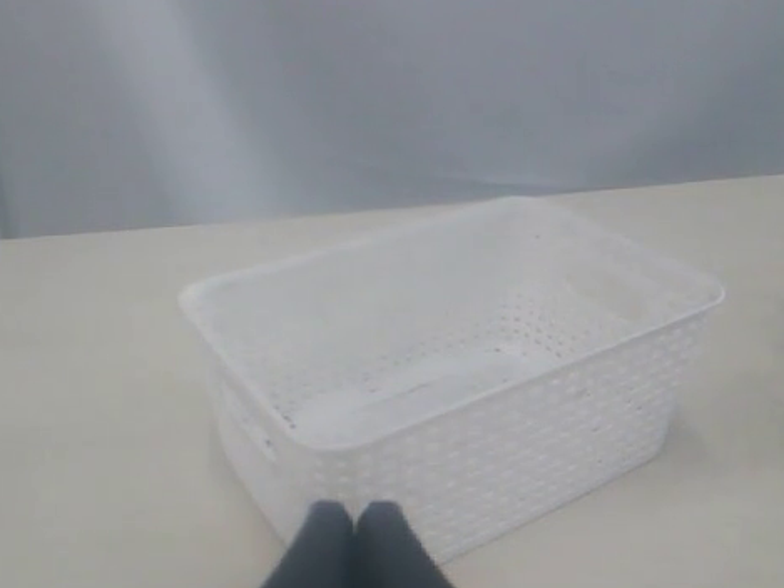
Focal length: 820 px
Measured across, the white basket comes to 9.3 inches.
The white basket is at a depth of 20.1 inches.
